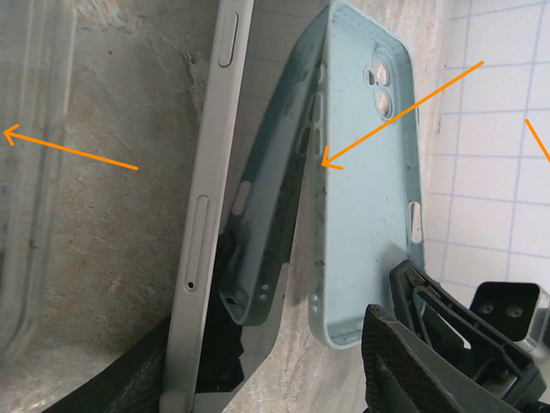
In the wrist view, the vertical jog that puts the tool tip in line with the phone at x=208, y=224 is 37mm up.
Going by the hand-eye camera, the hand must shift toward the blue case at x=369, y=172 up.
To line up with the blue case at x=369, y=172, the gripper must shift right.
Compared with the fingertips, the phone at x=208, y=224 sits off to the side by 15mm left.
